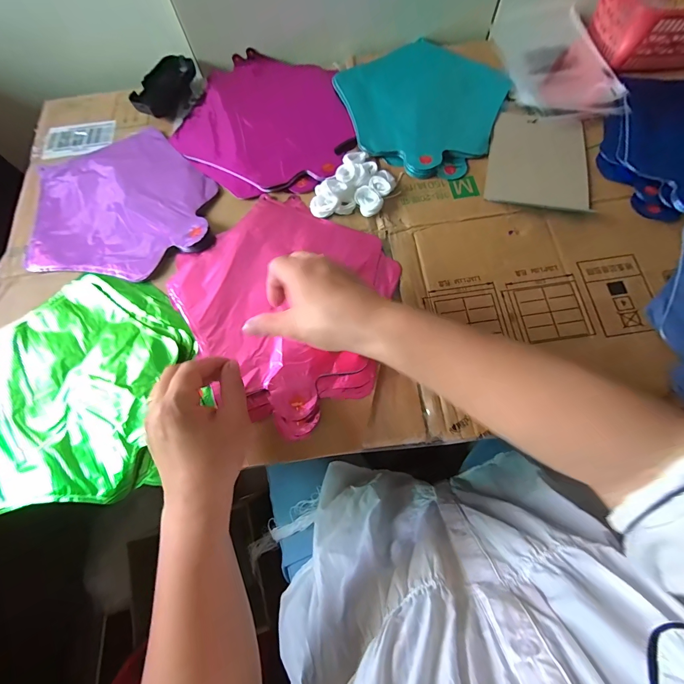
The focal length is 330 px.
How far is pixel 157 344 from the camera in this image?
0.356m

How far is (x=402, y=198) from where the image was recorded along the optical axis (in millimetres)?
411

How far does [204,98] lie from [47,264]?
327 mm

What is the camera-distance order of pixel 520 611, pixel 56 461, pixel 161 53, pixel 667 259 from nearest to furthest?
1. pixel 520 611
2. pixel 56 461
3. pixel 667 259
4. pixel 161 53

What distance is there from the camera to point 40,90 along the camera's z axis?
27.28 inches

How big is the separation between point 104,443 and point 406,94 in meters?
0.591

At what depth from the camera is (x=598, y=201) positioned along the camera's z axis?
40.5 centimetres

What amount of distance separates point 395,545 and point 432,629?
14.8 centimetres

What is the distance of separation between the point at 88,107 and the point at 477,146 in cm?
58.4

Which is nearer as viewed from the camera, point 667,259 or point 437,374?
point 437,374

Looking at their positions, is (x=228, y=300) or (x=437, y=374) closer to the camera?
(x=437, y=374)

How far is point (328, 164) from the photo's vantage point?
1.390 ft

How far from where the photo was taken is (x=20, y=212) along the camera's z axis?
44.5 cm

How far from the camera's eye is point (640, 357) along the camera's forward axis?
0.345m

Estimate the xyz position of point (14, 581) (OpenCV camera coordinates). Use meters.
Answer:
(-0.799, 0.587, 0.805)

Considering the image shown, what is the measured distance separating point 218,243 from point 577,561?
468mm

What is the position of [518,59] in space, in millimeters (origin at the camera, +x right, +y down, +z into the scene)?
(258, -411, 480)

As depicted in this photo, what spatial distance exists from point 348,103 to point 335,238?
0.756 feet

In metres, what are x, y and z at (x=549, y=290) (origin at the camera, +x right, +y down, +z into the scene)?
(0.232, -0.057, 0.368)

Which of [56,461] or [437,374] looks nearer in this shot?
[437,374]

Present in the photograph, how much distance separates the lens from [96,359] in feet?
1.181

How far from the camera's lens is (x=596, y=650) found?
0.194 metres

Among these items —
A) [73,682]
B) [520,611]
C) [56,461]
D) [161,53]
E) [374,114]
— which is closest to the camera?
[520,611]
